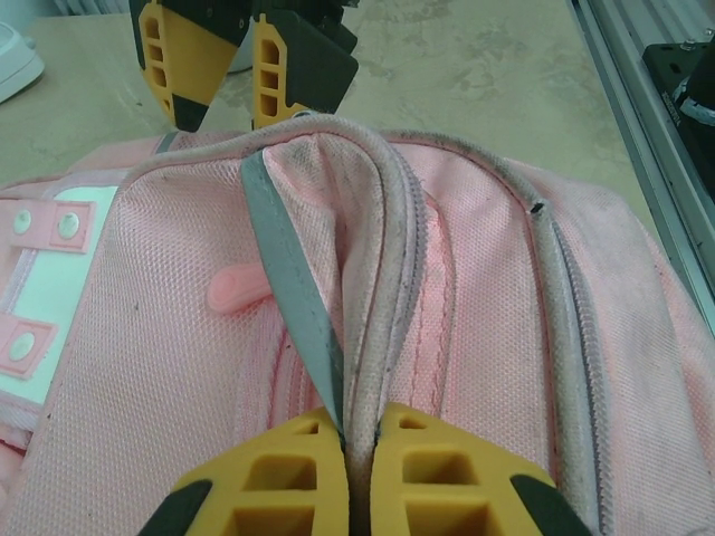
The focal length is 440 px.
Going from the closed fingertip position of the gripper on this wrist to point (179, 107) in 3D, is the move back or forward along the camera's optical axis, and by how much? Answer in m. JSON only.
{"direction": "forward", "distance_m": 0.148}

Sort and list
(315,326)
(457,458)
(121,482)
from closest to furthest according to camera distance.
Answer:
(457,458) → (315,326) → (121,482)

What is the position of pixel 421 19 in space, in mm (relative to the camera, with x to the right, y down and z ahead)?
(80, -286, 504)

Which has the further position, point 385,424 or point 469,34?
point 469,34

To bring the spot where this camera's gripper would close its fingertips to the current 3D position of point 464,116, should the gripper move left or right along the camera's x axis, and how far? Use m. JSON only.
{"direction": "right", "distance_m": 0.098}

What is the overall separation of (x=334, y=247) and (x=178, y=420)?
0.288 feet

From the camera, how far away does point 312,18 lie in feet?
0.67

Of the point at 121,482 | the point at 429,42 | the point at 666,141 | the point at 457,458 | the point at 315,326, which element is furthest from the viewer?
the point at 429,42

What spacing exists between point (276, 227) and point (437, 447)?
71mm

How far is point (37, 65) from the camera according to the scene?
19.31 inches

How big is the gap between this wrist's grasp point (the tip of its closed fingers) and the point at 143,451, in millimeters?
94

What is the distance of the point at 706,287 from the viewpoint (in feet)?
0.86

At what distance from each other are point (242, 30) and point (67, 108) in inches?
12.24

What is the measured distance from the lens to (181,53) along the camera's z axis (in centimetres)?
23.3

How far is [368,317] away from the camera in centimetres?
8.7

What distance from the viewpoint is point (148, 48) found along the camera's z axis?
0.754 feet

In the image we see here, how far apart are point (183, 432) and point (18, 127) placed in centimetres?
46.2

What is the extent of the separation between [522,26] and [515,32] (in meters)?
0.02

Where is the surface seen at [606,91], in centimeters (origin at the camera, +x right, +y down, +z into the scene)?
(23.0, -15.8, 39.1)

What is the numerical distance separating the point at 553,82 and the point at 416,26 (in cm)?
17.9

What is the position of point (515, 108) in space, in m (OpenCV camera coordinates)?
(0.145, -0.139, 0.386)

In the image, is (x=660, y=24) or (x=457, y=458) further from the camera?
(x=660, y=24)

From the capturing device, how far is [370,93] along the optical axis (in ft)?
1.38

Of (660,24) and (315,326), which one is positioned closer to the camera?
(315,326)

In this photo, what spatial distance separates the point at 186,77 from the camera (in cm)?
24.0

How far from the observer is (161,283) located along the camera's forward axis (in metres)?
0.17

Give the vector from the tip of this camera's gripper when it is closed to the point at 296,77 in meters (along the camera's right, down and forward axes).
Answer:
(-0.026, -0.119, 0.103)
